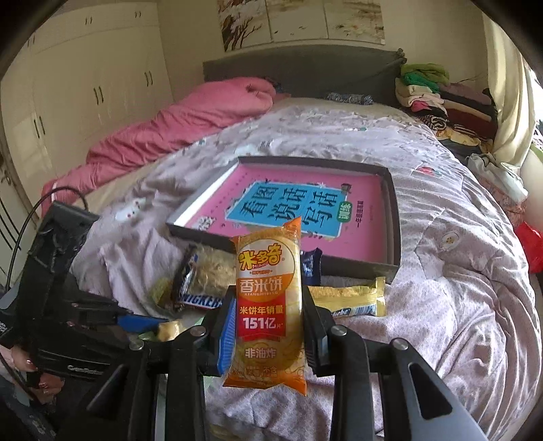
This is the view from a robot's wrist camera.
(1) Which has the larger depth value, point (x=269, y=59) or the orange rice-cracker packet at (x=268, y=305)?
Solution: That would be point (x=269, y=59).
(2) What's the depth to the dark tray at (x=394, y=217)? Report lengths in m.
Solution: It's roughly 0.229 m from the lens.
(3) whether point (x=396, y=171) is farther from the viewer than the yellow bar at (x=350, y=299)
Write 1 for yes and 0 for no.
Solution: 1
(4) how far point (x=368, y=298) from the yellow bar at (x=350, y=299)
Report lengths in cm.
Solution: It comes to 1.9 cm.
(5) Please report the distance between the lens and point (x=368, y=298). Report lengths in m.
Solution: The camera is 0.167 m from point (x=368, y=298).
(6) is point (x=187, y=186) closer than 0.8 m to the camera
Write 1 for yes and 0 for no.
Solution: 1
